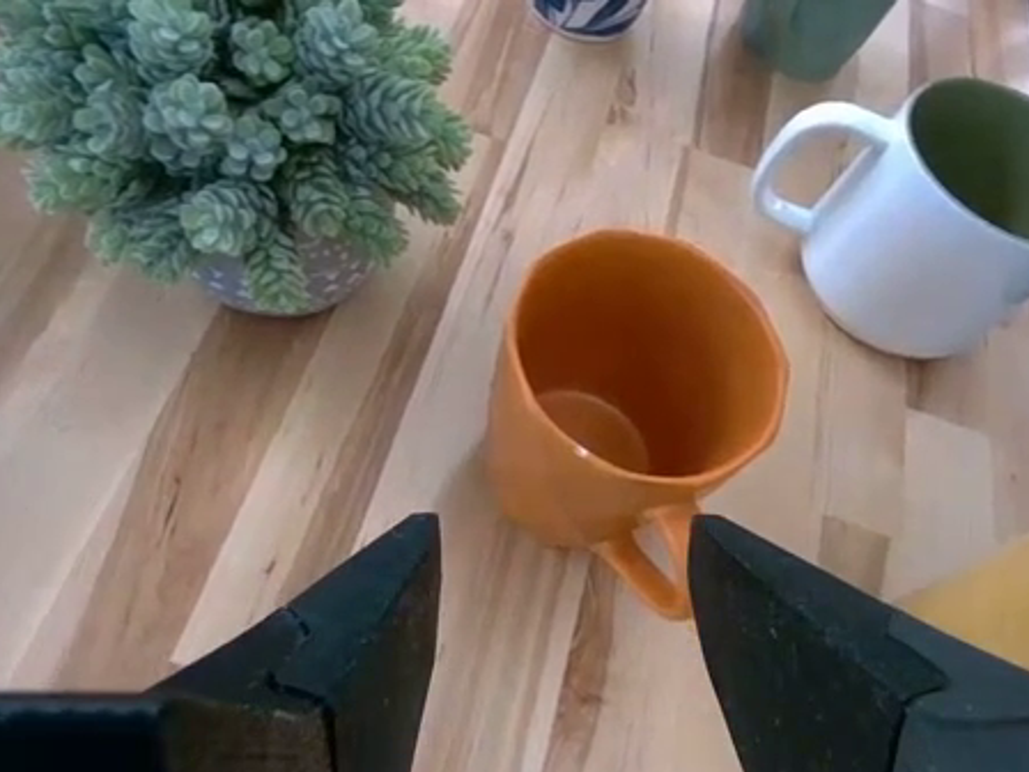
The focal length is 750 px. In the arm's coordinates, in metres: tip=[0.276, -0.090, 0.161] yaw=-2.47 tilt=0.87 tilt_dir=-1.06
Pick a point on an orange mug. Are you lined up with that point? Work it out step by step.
Orange mug: at (644, 366)
Going straight down, the gripper lands at: (446, 708)
Error right in the picture ≈ 0.067 m
Error up in the picture ≈ 0.122 m
Picture right, in the arm's axes = (cos(yaw), sin(yaw)) = (cos(-2.47), sin(-2.47)) = (-0.783, -0.622)
Picture up, in the arm's axes = (-sin(yaw), cos(yaw)) = (0.622, -0.783)
Move = error right × picture right + error up × picture up = 0.067 × (-0.783, -0.622) + 0.122 × (0.622, -0.783) = (0.023, -0.137) m
Goal = tip + move = (0.276, -0.090) + (0.023, -0.137) = (0.299, -0.227) m
Length of the move = √(0.023² + (-0.137)²) = 0.139 m
Lined up (within 0.02 m)? 0.139 ≥ 0.02, so no
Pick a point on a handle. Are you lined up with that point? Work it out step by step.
Handle: at (832, 116)
Going straight down, the gripper lands at: (446, 708)
Error right in the picture ≈ 0.145 m
Error up in the picture ≈ 0.227 m
Picture right, in the arm's axes = (cos(yaw), sin(yaw)) = (cos(-2.47), sin(-2.47)) = (-0.783, -0.622)
Picture up, in the arm's axes = (-sin(yaw), cos(yaw)) = (0.622, -0.783)
Move = error right × picture right + error up × picture up = 0.145 × (-0.783, -0.622) + 0.227 × (0.622, -0.783) = (0.028, -0.268) m
Goal = tip + move = (0.276, -0.090) + (0.028, -0.268) = (0.304, -0.358) m
Length of the move = √(0.028² + (-0.268)²) = 0.269 m
Lined up (within 0.02 m)? 0.269 ≥ 0.02, so no
